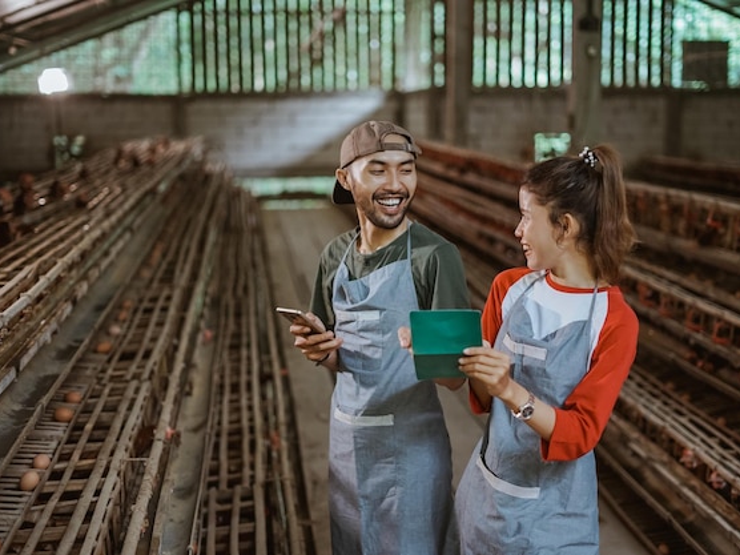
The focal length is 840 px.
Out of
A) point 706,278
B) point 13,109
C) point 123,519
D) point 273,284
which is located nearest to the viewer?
point 123,519

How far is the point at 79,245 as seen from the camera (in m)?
3.53

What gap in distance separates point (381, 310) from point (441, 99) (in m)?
12.3

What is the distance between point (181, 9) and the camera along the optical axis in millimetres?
14610

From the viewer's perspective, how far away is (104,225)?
412cm

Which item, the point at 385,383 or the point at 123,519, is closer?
the point at 385,383

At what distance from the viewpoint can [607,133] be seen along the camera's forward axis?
46.9 feet

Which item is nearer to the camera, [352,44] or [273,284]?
[273,284]

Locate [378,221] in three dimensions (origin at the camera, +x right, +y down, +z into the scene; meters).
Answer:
(0.02, -0.14, 2.06)

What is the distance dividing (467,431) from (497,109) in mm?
10557

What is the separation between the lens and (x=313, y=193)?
1534 cm

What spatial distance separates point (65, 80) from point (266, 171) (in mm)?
6583

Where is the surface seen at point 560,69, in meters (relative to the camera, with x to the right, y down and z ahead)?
(3.35, -3.64, 14.57)

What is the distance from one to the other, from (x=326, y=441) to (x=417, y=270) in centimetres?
234

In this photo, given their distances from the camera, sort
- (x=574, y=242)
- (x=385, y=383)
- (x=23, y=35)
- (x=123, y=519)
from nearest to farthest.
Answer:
1. (x=574, y=242)
2. (x=385, y=383)
3. (x=123, y=519)
4. (x=23, y=35)

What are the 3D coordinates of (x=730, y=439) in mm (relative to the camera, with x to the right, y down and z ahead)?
(1522, 686, 3502)

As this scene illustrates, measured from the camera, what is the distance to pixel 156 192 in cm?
704

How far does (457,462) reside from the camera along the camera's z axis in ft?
12.9

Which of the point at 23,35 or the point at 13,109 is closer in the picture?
the point at 23,35

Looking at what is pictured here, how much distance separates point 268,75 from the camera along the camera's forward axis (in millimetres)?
15167

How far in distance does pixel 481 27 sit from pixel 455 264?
13421mm

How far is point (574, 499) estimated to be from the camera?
69.8 inches

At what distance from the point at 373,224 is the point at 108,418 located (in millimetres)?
1559
